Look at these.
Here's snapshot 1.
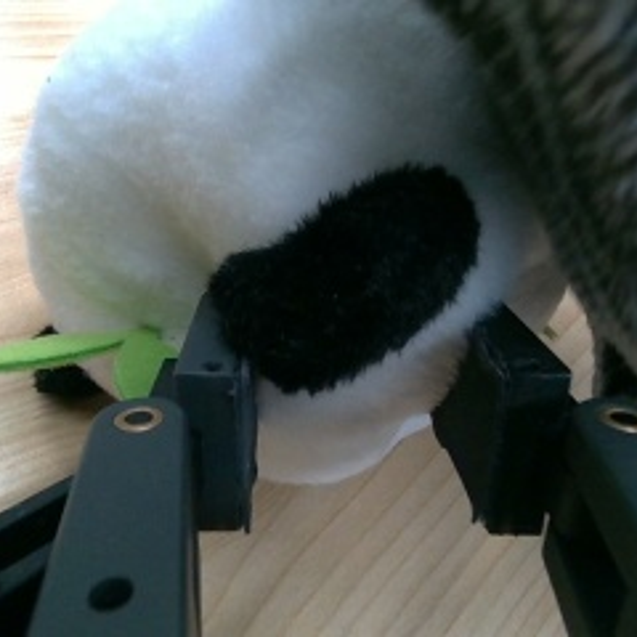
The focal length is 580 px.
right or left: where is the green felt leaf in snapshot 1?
Left

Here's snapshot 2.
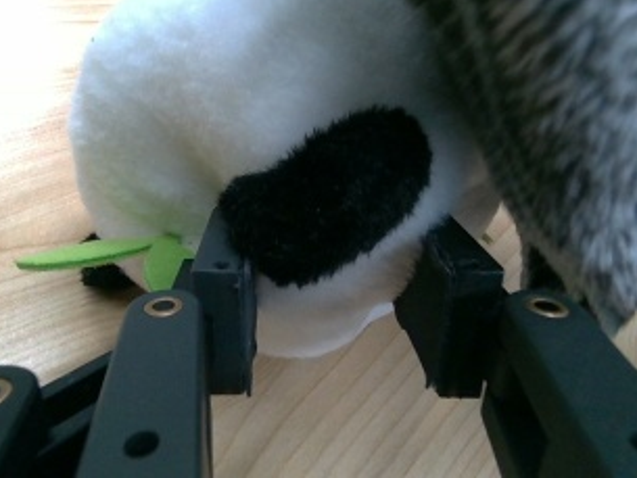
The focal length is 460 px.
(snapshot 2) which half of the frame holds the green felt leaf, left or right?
Left

